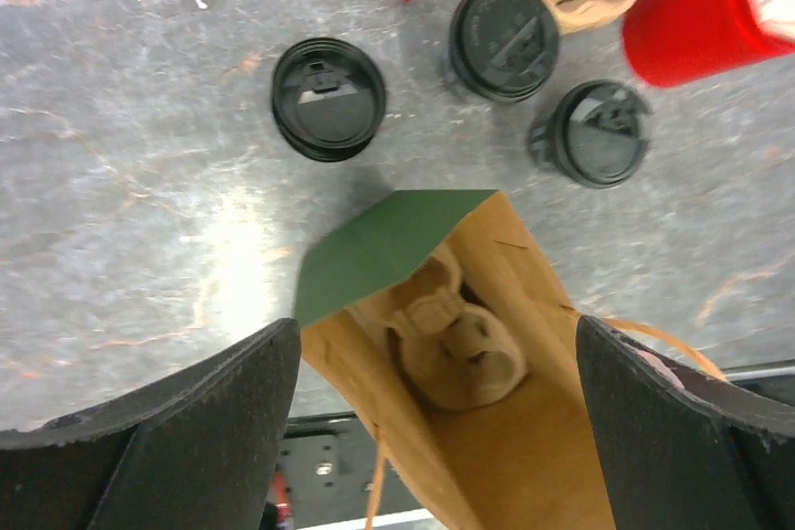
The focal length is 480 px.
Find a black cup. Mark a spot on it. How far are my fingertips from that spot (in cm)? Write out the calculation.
Where the fingertips would meet: pixel (436, 326), depth ≈ 14.9 cm
Black cup: pixel (329, 88), depth ≈ 39.5 cm
Forward = object depth − fingertip depth = 39.5 − 14.9 = 24.6 cm
Right of the fingertips ≈ -9.2 cm
Down from the fingertips ≈ -16.6 cm
Distance = √(forward² + right² + down²) = √(24.6² + (-9.2)² + (-16.6)²) = 31.1 cm
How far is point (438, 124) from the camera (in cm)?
46.0
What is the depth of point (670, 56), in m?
0.449
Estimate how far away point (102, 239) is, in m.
0.406
